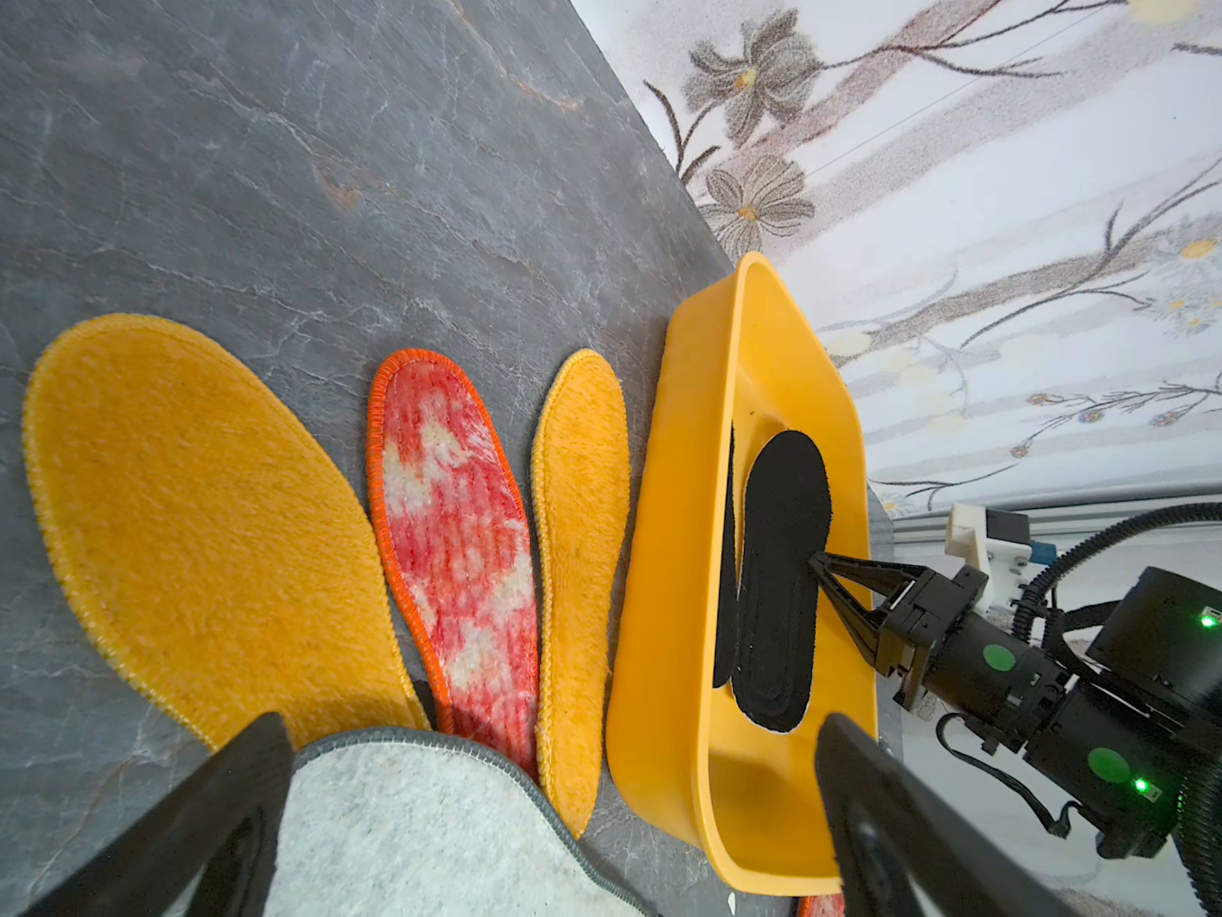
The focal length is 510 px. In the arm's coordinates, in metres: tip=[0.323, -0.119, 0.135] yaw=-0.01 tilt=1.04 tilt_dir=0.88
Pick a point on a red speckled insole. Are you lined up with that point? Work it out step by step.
Red speckled insole: pixel (450, 523)
Where the gripper would land if lowered straight down: (312, 682)
Gap right in the image ≈ 0.051 m
Gap up in the image ≈ 0.055 m
Image right, in the arm's axes = (cos(yaw), sin(yaw)) = (cos(-0.01), sin(-0.01)) = (1.000, -0.010)
Image up, in the arm's axes = (-sin(yaw), cos(yaw)) = (0.010, 1.000)
Move = gap right · image right + gap up · image up = 0.051 · (1.000, -0.010) + 0.055 · (0.010, 1.000) = (0.052, 0.054) m
Target = tip + move = (0.323, -0.119) + (0.052, 0.054) = (0.375, -0.065) m
Distance to move = √(0.052² + 0.054²) = 0.075 m
Lined up (within 0.02 m)? 0.075 ≥ 0.02, so no
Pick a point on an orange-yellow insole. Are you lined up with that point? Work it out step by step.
Orange-yellow insole: pixel (211, 549)
Where the gripper would land if lowered straight down: (312, 682)
Gap right in the image ≈ -0.034 m
Gap up in the image ≈ 0.039 m
Image right, in the arm's axes = (cos(yaw), sin(yaw)) = (cos(-0.01), sin(-0.01)) = (1.000, -0.010)
Image up, in the arm's axes = (-sin(yaw), cos(yaw)) = (0.010, 1.000)
Move = gap right · image right + gap up · image up = -0.034 · (1.000, -0.010) + 0.039 · (0.010, 1.000) = (-0.034, 0.039) m
Target = tip + move = (0.323, -0.119) + (-0.034, 0.039) = (0.289, -0.080) m
Distance to move = √((-0.034)² + 0.039²) = 0.052 m
Lined up (within 0.02 m)? 0.052 ≥ 0.02, so no
